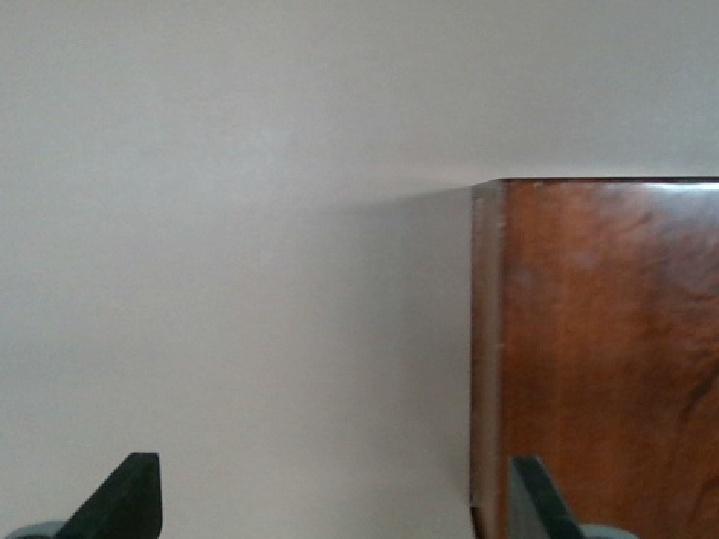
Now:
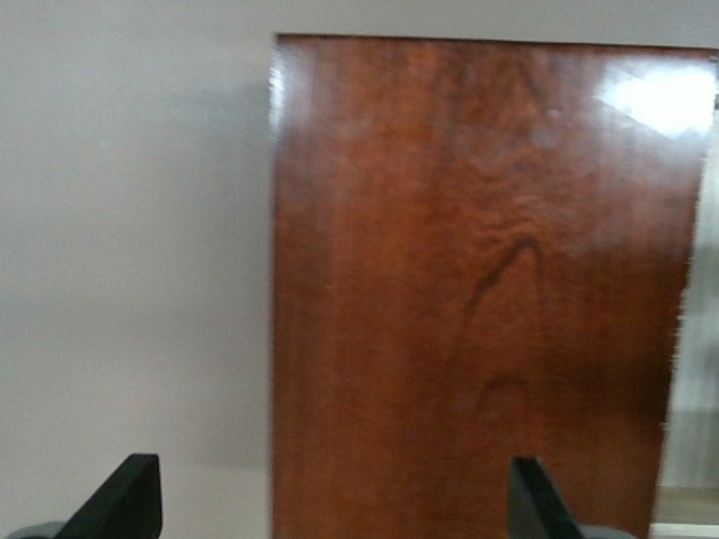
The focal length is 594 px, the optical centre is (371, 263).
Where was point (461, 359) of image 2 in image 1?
[678, 462]
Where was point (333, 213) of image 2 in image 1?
[556, 334]
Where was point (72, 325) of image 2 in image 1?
[232, 425]
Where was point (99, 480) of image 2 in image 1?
out of view
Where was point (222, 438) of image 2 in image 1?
[377, 528]
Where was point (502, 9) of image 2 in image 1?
[637, 117]
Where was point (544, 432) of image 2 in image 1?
out of view
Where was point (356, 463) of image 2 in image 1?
out of view
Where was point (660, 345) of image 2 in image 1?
out of view
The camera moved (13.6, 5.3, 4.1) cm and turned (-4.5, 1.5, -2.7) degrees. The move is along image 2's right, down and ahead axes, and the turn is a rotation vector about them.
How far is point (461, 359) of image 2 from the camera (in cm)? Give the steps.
Match in image 1: (678, 462)
Lens distortion: small
With the camera's turn undone = (678, 462) rotated by (4.5, -1.5, 2.7) degrees = (643, 422)
Parallax in x = 643 − 461 = 182 px
Pixels from centre = 643 − 371 = 272 px
Depth = (focal length × move right − pixels from centre × move ahead) / parallax = (594 × 13.6 − 272 × 4.1) / 182 = (8078.4 − 1115.2) / 182 = 6963.2 / 182 = 38.3 cm
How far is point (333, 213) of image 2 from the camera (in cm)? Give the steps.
Match in image 1: (556, 334)
Lens distortion: small
With the camera's turn undone = (556, 334) rotated by (4.5, -1.5, 2.7) degrees = (535, 295)
Parallax in x = 535 − 333 = 202 px
Pixels from centre = 535 − 371 = 164 px
Depth = (focal length × move right − pixels from centre × move ahead) / parallax = (594 × 13.6 − 164 × 4.1) / 202 = (8078.4 − 672.4) / 202 = 7406 / 202 = 36.7 cm
